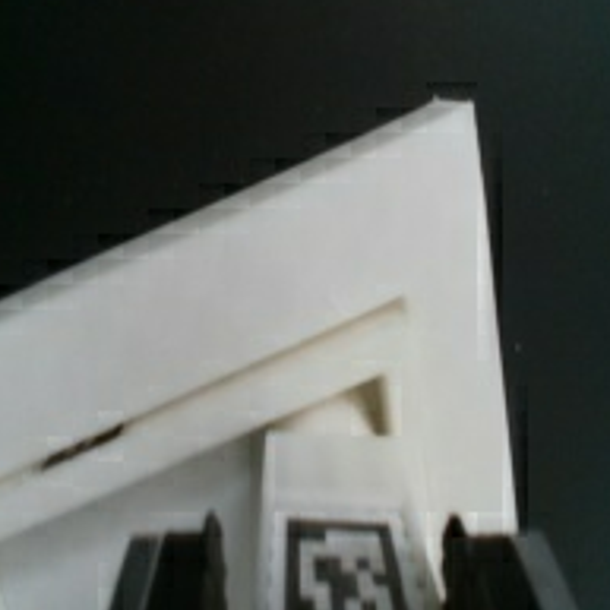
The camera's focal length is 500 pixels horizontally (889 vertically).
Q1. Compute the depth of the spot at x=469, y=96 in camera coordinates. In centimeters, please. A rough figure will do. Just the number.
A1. 14

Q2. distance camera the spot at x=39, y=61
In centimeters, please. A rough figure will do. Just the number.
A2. 13

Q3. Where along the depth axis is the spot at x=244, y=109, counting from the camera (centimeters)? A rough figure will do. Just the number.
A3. 14

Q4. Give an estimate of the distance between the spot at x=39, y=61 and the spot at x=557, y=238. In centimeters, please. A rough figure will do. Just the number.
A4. 15

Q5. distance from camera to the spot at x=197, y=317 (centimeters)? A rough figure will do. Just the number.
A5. 12

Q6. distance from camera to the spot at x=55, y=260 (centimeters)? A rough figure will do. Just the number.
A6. 14

